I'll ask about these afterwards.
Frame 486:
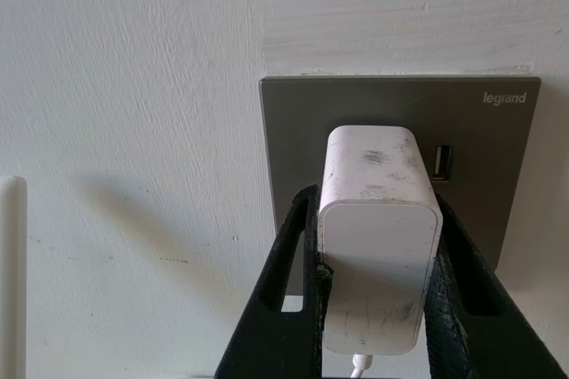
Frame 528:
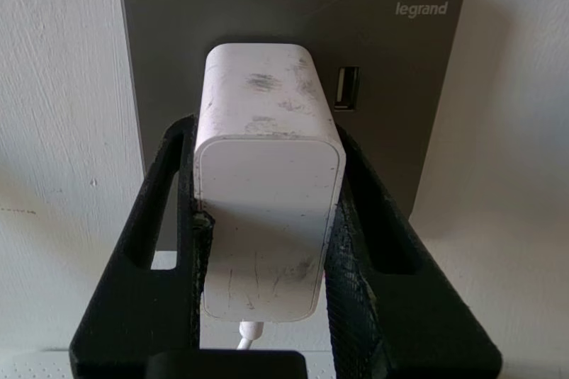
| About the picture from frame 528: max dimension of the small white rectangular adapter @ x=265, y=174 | 6.5 cm |
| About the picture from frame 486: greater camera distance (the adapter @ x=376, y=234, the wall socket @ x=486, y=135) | The wall socket |
